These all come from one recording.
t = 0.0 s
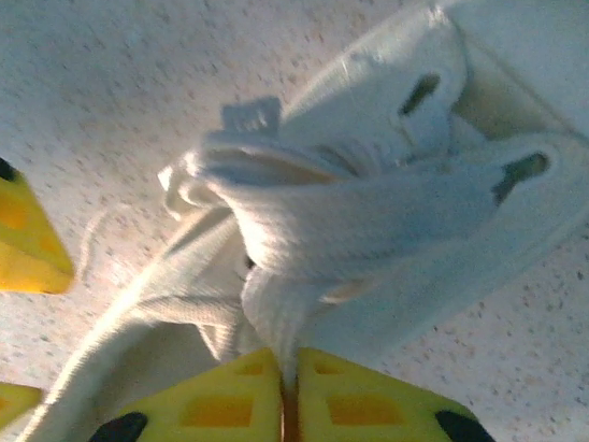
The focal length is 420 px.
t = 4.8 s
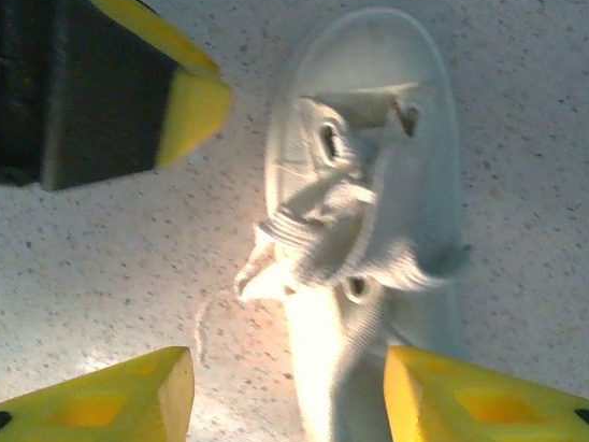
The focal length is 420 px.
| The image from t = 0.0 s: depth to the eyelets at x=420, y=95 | 12.6 centimetres |
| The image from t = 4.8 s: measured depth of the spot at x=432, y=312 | 16.4 centimetres |
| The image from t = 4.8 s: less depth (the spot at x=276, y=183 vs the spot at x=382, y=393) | The spot at x=382, y=393 |
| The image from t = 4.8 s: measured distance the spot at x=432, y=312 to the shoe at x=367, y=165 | 6.5 centimetres |
